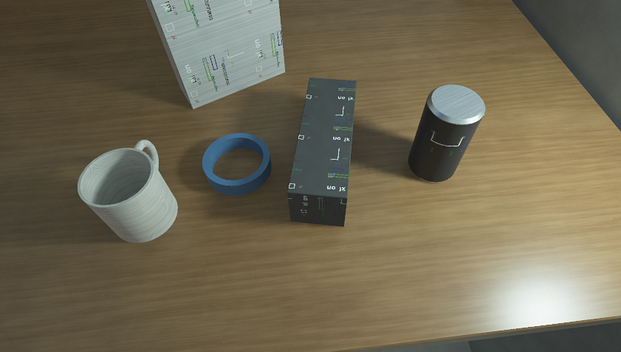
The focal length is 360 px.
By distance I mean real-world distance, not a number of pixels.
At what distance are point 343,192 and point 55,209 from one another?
1.280ft

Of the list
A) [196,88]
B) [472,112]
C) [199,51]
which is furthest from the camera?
[196,88]

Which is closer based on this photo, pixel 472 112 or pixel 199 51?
pixel 472 112

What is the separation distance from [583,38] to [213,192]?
25.96 inches

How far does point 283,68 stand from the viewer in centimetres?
63.6

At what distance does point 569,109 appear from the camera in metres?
0.577

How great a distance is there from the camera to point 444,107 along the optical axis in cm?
41.3

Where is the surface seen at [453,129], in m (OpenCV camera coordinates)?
(0.163, -0.053, 0.411)

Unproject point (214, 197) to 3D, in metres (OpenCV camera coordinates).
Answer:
(-0.131, 0.030, 0.493)

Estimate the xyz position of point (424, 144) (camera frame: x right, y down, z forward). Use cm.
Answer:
(14.3, -4.0, 45.5)

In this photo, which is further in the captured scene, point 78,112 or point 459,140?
point 78,112

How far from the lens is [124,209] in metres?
0.395

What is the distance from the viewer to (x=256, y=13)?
1.754 ft

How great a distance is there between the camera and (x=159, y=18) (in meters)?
0.466

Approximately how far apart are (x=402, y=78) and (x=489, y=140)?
0.600ft

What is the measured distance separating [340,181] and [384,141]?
0.159 meters

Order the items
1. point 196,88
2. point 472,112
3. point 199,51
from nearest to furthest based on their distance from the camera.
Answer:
point 472,112 → point 199,51 → point 196,88

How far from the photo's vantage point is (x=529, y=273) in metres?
0.422

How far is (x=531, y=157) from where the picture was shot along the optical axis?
0.523m

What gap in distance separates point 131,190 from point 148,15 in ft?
1.517

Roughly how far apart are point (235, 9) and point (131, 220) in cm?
31.9

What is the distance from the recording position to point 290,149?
541mm

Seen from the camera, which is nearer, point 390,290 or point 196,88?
point 390,290
